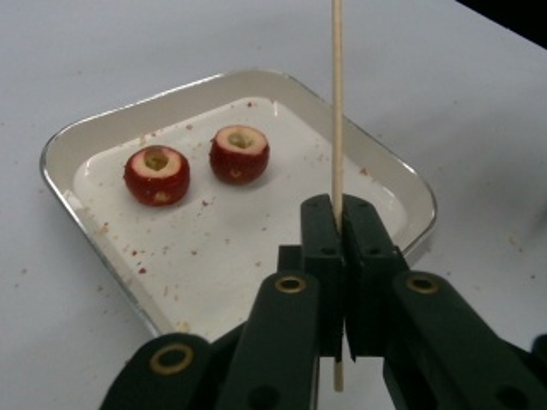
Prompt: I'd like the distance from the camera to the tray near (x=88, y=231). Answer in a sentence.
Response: The tray near (x=88, y=231) is at a depth of 14.9 cm.

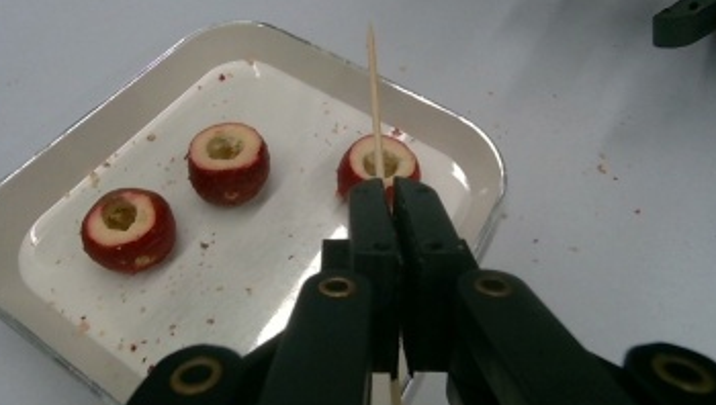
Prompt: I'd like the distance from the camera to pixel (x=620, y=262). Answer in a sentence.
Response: Pixel (x=620, y=262) is at a depth of 17.6 cm.

